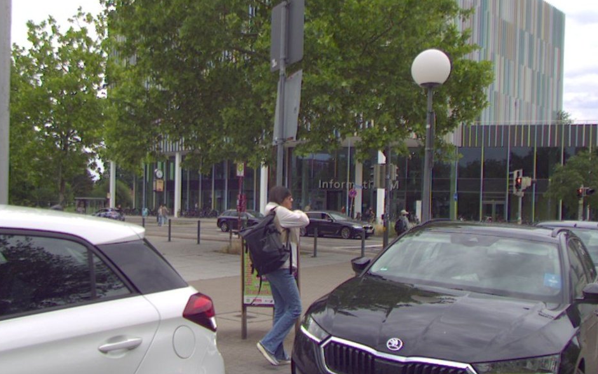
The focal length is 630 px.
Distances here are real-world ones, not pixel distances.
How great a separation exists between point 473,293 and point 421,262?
5.98ft

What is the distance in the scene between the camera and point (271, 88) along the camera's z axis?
1593 centimetres

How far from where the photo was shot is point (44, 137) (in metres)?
26.6

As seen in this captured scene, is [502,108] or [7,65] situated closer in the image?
[7,65]

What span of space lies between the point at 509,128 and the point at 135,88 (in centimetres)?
5876

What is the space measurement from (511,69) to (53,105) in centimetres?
6486

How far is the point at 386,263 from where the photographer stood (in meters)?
5.37

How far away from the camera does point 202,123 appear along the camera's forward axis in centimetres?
1825

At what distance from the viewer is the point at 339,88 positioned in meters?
18.9

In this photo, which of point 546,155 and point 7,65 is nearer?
point 7,65

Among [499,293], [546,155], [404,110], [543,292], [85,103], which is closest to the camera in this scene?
[499,293]

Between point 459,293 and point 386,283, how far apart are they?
52cm

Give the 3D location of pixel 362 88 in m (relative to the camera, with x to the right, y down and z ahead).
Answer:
(1.55, -2.42, 16.96)

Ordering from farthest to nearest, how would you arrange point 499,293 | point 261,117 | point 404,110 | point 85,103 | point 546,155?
1. point 546,155
2. point 85,103
3. point 404,110
4. point 261,117
5. point 499,293

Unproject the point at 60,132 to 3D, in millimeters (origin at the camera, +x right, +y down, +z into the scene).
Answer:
(-10943, -2445, 27768)

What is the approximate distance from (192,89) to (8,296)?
55.6 feet

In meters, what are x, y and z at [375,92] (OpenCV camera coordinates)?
(1.82, -2.25, 16.45)

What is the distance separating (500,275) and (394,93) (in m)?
12.4

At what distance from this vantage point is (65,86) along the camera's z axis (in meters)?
26.3

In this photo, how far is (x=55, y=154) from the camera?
2759 centimetres

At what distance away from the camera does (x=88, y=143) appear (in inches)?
1045

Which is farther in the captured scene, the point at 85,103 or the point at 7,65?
the point at 85,103

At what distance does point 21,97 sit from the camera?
2570cm
